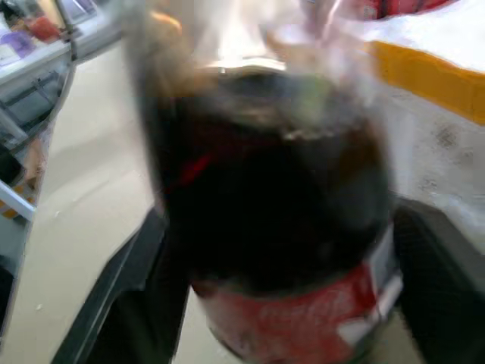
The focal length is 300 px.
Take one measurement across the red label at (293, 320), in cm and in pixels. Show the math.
Actual size ≈ 4.4 cm
Opposite edges: (227, 346), (401, 280)
Size in the image = √((401 − 227)² + (346 − 280)²) = 186 px
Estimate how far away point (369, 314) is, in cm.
6.3
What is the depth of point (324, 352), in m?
0.065
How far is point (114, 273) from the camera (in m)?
0.061
